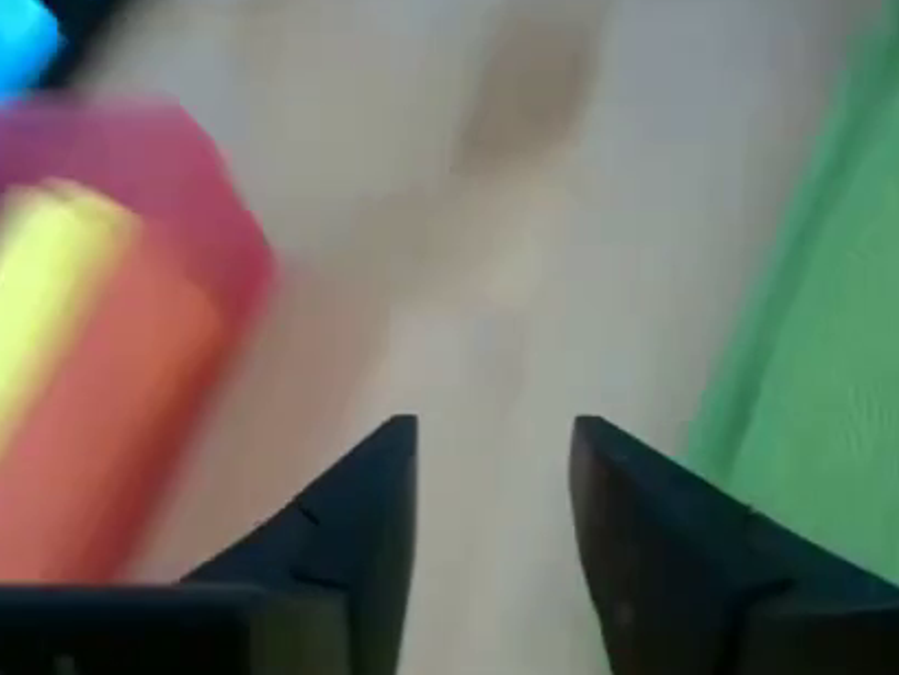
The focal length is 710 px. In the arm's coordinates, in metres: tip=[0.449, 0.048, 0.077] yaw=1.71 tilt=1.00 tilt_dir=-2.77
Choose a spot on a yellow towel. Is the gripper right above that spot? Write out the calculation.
Yellow towel: pixel (18, 301)
Where the gripper would land: (583, 585)
Error right in the image ≈ -0.128 m
Error up in the image ≈ 0.066 m
Image right, in the arm's axes = (cos(yaw), sin(yaw)) = (cos(1.71), sin(1.71)) = (-0.139, 0.990)
Image up, in the arm's axes = (-sin(yaw), cos(yaw)) = (-0.990, -0.139)
Move = error right × image right + error up × image up = -0.128 × (-0.139, 0.990) + 0.066 × (-0.990, -0.139) = (-0.048, -0.136) m
Target = tip + move = (0.449, 0.048) + (-0.048, -0.136) = (0.401, -0.088) m
Length of the move = √((-0.048)² + (-0.136)²) = 0.144 m
Lined up (within 0.02 m)? 0.144 ≥ 0.02, so no
